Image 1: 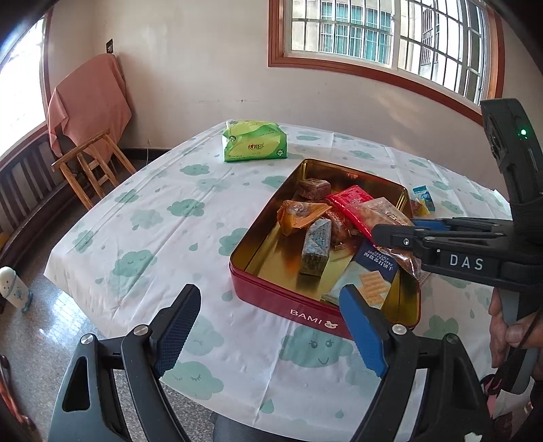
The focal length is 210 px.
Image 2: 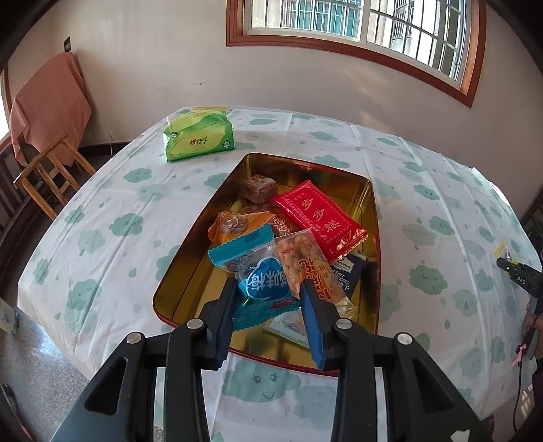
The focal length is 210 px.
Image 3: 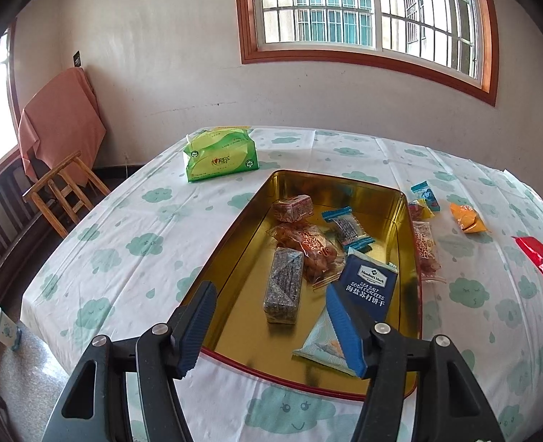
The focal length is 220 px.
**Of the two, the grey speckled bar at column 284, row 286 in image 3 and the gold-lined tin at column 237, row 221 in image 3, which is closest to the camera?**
the grey speckled bar

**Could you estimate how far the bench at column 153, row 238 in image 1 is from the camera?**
261 mm, roughly.

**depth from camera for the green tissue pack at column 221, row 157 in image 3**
I'd say 373 mm.

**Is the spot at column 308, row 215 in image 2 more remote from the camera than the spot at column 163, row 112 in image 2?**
nope

